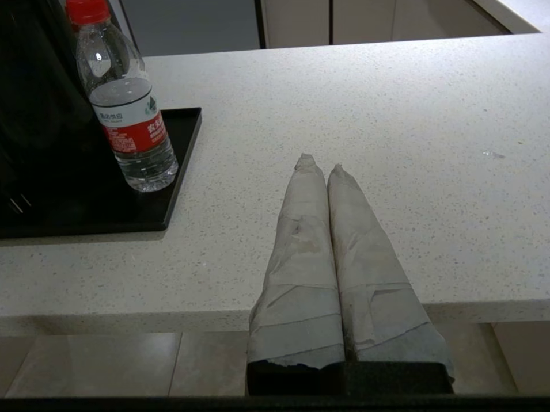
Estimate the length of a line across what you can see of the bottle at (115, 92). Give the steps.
True size ≈ 6.1 cm
Edge pixels: (90, 102), (149, 81)
Size in pixels = √((149 - 90)² + (102 - 81)²) = 63 px
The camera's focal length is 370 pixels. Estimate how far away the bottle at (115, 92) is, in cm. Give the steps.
Distance from the camera = focal length × true size / size in pixels = 370 × 6.1 / 63 = 35.8 cm
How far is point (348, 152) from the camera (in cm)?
46.7
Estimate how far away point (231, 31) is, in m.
1.90
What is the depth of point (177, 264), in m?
0.36
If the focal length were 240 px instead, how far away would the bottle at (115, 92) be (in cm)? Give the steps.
Distance from the camera = focal length × true size / size in pixels = 240 × 6.1 / 63 = 23.2 cm
